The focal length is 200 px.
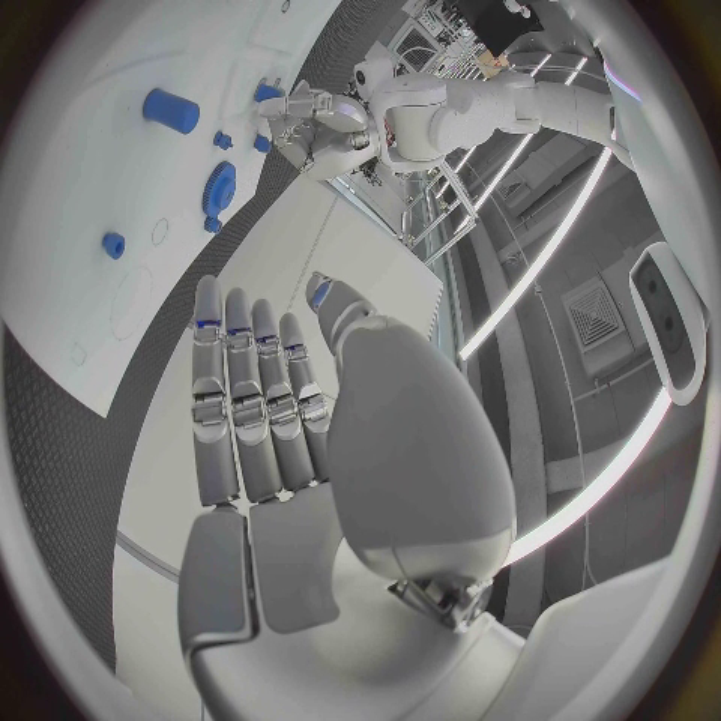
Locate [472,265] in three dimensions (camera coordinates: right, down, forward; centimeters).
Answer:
(179.0, -113.8, 260.3)

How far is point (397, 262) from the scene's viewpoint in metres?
1.38

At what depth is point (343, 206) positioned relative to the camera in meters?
1.19

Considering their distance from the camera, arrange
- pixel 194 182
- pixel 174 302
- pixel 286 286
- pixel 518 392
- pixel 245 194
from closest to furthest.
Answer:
1. pixel 194 182
2. pixel 174 302
3. pixel 245 194
4. pixel 286 286
5. pixel 518 392

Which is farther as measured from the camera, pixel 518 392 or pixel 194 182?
pixel 518 392

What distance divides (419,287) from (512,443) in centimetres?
177.7

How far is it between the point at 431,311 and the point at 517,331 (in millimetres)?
1398

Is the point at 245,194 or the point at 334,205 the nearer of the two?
the point at 245,194

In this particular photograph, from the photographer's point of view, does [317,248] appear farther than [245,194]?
Yes

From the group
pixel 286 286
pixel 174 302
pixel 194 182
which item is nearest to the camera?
pixel 194 182

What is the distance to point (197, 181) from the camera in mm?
147

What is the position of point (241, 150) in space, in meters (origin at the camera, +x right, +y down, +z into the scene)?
(-0.152, -0.228, 0.194)

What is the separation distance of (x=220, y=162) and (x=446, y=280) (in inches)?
120.28

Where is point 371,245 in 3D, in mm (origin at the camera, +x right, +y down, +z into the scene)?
(129, -624, 1296)

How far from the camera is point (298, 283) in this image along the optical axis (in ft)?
3.89

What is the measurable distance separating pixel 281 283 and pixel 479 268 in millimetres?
2735

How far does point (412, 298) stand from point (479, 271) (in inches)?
71.88

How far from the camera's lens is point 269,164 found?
1.043 feet

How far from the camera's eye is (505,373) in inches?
80.90

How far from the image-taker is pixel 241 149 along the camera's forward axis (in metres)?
0.19

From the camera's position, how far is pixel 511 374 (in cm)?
196.7

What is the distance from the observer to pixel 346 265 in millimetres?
1262

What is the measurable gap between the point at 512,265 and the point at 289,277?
8.940ft
